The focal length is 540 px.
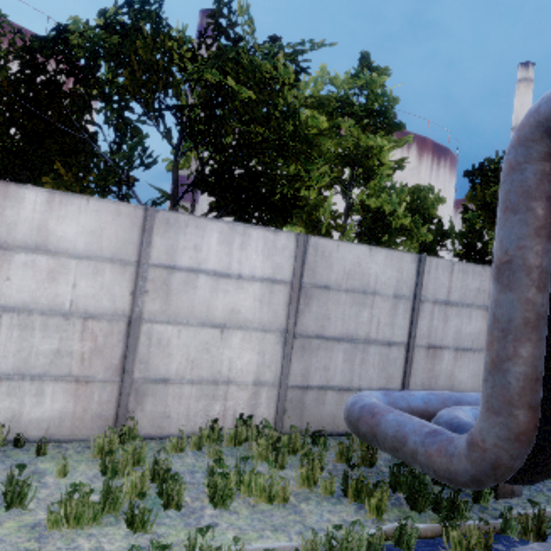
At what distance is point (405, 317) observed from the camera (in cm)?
1132

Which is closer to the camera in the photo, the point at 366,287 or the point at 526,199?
the point at 526,199

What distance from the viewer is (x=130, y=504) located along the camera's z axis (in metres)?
5.93

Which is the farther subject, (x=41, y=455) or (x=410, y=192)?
(x=410, y=192)

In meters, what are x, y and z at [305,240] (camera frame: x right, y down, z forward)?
(0.55, -0.69, 10.07)

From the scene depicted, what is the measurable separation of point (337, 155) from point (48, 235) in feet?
35.9

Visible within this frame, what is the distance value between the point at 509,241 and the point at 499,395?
1.62 m

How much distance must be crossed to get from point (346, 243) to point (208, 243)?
2801 mm

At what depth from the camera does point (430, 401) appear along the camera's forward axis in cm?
909

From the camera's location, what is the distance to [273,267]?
987 centimetres

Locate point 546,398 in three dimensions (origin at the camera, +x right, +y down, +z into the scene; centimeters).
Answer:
(303, 135, 631)

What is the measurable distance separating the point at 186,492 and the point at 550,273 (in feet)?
16.7

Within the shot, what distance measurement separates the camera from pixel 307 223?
57.3 ft

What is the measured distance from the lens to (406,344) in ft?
37.4

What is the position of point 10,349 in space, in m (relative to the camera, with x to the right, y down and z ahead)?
(-3.85, 1.05, 7.81)

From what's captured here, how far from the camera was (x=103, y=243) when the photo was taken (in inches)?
329

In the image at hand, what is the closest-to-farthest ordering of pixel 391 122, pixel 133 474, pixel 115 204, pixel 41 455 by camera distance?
pixel 133 474 → pixel 41 455 → pixel 115 204 → pixel 391 122

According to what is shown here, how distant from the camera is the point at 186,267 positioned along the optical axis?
29.7ft

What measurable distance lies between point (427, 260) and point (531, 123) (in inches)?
231

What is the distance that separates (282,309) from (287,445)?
2.34 metres

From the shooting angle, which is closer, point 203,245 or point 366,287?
point 203,245

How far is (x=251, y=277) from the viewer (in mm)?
9656

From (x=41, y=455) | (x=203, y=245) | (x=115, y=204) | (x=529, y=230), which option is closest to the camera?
(x=529, y=230)
